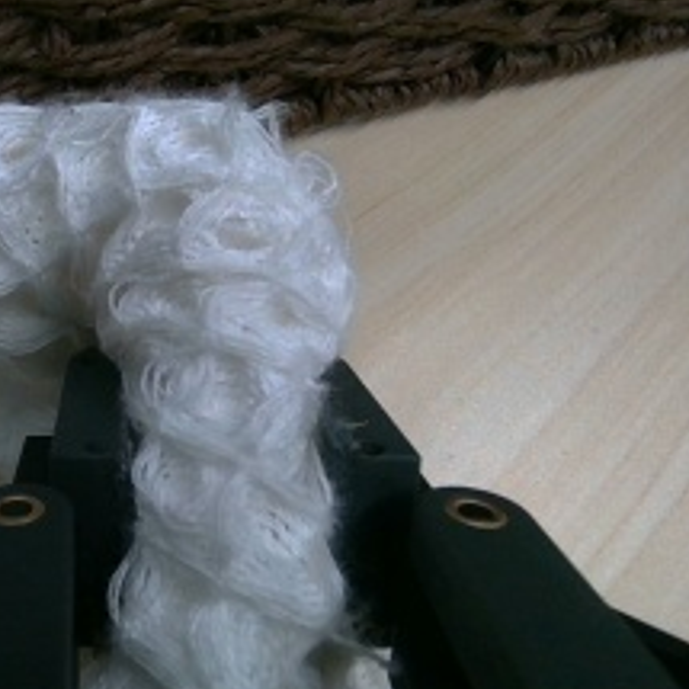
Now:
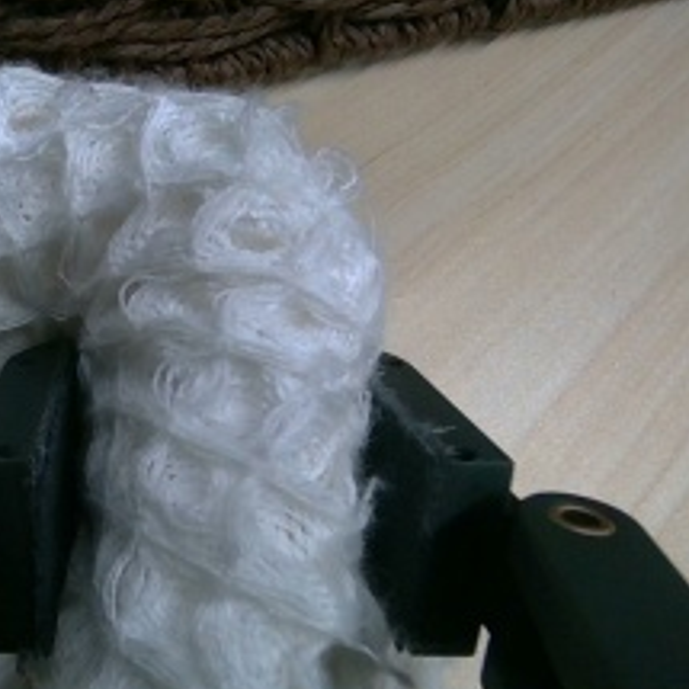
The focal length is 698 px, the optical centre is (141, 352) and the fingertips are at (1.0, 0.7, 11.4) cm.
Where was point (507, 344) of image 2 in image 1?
[496, 378]
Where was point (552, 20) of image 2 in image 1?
[537, 79]
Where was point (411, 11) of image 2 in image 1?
[406, 75]
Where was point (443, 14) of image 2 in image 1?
[435, 77]
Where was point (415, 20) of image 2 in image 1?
[409, 83]
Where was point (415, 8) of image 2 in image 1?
[409, 72]
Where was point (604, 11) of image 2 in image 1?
[586, 69]
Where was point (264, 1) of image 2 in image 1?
[271, 70]
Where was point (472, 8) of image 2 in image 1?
[462, 70]
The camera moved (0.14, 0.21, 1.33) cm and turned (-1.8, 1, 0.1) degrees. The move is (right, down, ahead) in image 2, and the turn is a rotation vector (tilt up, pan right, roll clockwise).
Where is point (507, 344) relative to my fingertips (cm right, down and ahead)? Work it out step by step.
In image 1: (496, 378)
Lens distortion: small
With the camera's turn undone = (496, 378) rotated by (1.8, -1, -0.1) degrees = (481, 355)
Parallax in x = 481 - 507 = -26 px
Pixels from centre = 481 - 141 = 340 px
Depth = (focal length · move right - pixels from centre · move ahead) / parallax = (698 · 0.14 - 340 · 1.33) / (-26) = (97.72 - 452.2) / (-26) = -354.48 / (-26) = 13.6 cm
Right of the camera = (x - centre x) · depth / focal length = (507 - 141) · 13.6 / 698 = 7.1 cm
Down from the camera = (y - centre y) · depth / focal length = (344 - 352) · 13.6 / 698 = -0.2 cm
Offset = (right, down, depth) - fingertips = (7.1, -0.2, 13.6) - (1.0, 0.7, 11.4) = (6.1, -0.9, 2.2) cm
Would closing now pinch that exact spot? no
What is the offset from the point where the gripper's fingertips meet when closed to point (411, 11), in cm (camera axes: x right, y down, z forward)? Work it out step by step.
In image 1: (406, 75)
Lens distortion: small
With the camera's turn undone = (406, 75) rotated by (1.8, -1, -0.1) degrees = (395, 51)
Parallax in y = 51 - 11 = 40 px
Pixels from centre = 51 - 352 = -301 px
Depth = (focal length · move down - pixels from centre · move ahead) / parallax = (698 · 0.21 - (-301) · 1.33) / 40 = (146.58 - (-400.33)) / 40 = 546.91 / 40 = 13.7 cm
Right of the camera = (x - centre x) · depth / focal length = (411 - 141) · 13.7 / 698 = 5.3 cm
Down from the camera = (y - centre y) · depth / focal length = (11 - 352) · 13.7 / 698 = -6.7 cm
Offset = (right, down, depth) - fingertips = (5.3, -6.7, 13.7) - (1.0, 0.7, 11.4) = (4.3, -7.4, 2.3) cm
Would closing now pinch that exact spot? no
